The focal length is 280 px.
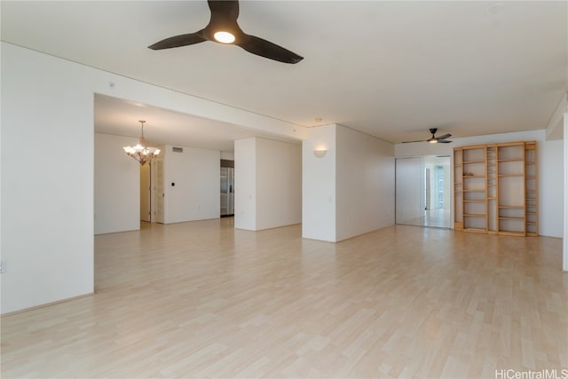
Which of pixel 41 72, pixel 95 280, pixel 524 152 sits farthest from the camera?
pixel 524 152

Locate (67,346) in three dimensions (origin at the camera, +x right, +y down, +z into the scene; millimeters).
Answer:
(-1781, 1290, 2320)

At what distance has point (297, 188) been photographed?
939 cm

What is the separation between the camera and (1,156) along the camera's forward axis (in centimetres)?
278

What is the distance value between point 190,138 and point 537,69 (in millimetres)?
7455

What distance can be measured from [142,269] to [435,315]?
4.05 meters

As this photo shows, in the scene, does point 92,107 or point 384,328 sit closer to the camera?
point 384,328

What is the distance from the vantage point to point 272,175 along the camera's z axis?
8531 millimetres

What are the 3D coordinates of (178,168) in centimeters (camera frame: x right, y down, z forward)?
(-360, -73, 968)

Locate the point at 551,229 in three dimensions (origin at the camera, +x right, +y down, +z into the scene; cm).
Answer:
(669, 100, 707)

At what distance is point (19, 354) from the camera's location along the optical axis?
221 centimetres

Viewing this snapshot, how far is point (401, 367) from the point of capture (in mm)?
2059

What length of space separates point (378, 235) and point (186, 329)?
5.81m

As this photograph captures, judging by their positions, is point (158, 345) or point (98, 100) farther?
point (98, 100)

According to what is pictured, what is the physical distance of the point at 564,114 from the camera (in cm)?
424

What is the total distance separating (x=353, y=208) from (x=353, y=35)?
196 inches

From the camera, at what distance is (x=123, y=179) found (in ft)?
26.3

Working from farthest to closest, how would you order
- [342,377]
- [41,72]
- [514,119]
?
[514,119]
[41,72]
[342,377]

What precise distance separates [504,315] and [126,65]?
492 cm

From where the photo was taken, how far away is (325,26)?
8.16ft

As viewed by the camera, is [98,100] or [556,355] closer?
[556,355]

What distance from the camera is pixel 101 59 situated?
10.4 ft

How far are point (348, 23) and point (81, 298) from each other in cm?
403
